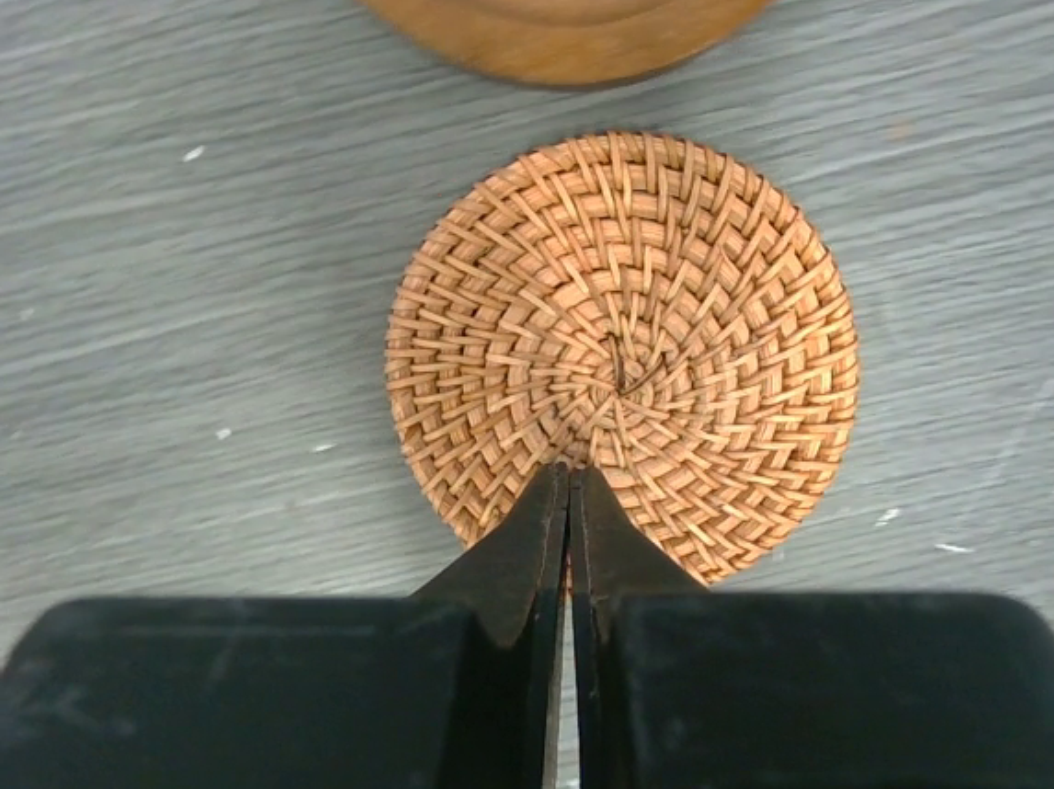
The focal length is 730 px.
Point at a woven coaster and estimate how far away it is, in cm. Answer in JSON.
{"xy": [628, 309], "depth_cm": 14.0}
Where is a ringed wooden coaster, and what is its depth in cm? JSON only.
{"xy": [549, 15], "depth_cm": 12.8}
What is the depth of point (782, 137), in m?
0.141
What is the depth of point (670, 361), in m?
0.141
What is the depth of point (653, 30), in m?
0.128
